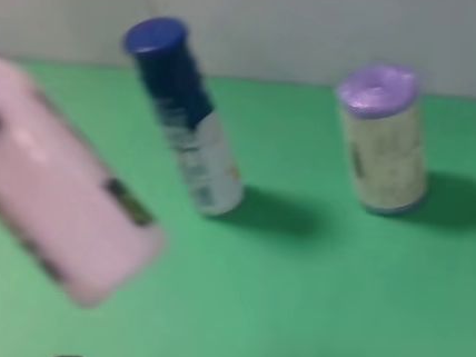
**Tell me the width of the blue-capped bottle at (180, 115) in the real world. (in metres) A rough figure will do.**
0.04

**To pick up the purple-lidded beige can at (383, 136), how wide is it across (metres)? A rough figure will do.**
0.06

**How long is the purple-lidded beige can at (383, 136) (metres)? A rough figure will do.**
0.12

